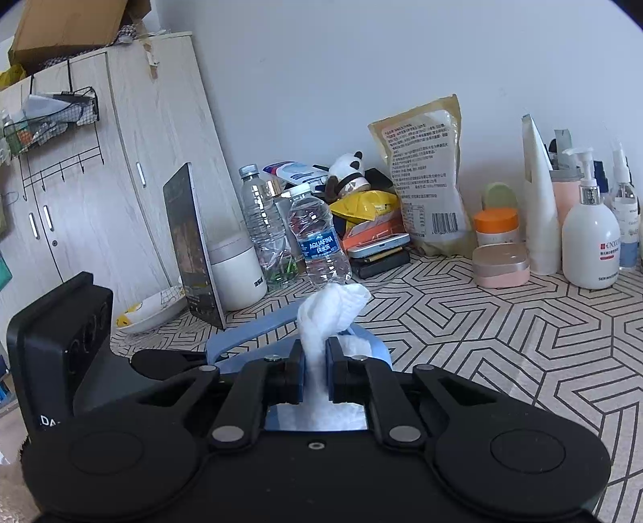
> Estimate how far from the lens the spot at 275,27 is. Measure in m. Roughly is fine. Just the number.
0.62
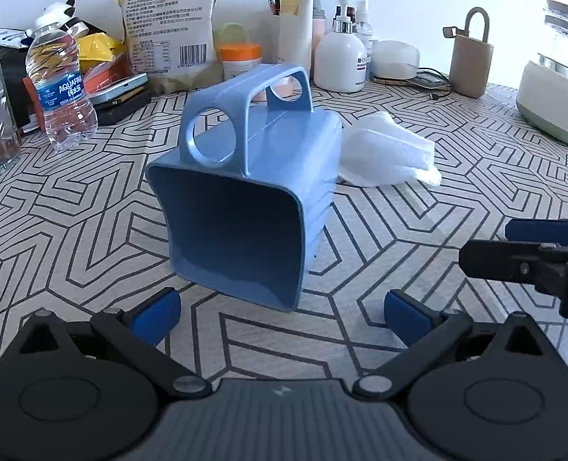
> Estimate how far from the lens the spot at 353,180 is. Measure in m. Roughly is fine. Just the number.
0.24
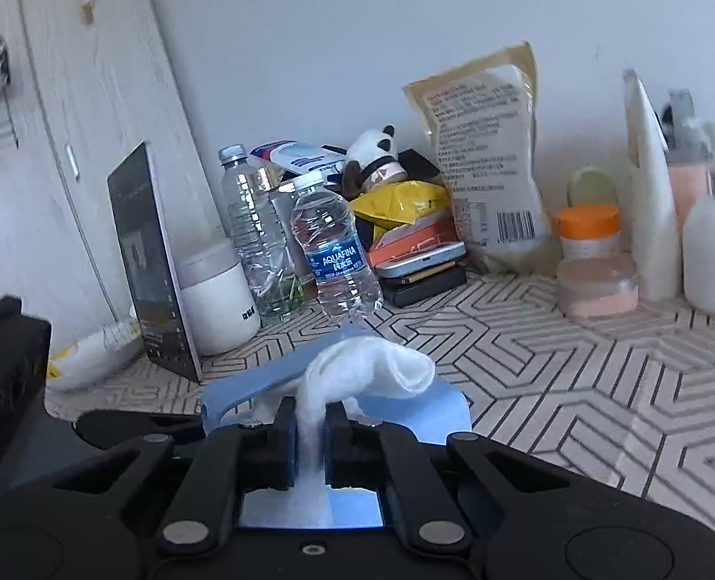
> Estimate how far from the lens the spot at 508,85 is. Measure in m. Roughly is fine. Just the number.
0.37
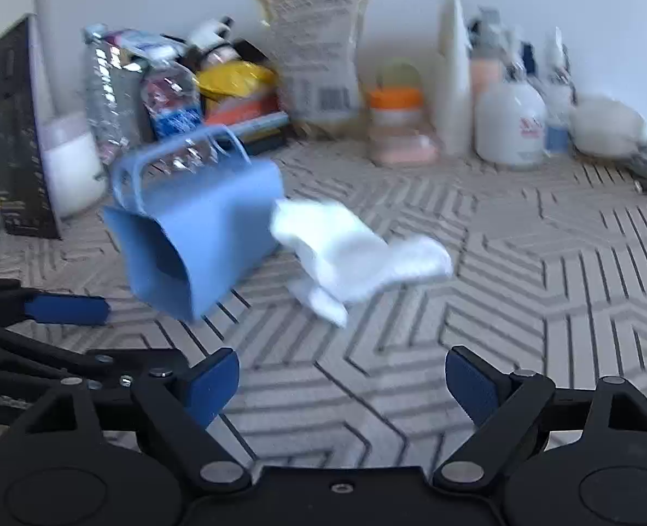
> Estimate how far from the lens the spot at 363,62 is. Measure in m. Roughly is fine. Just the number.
0.55
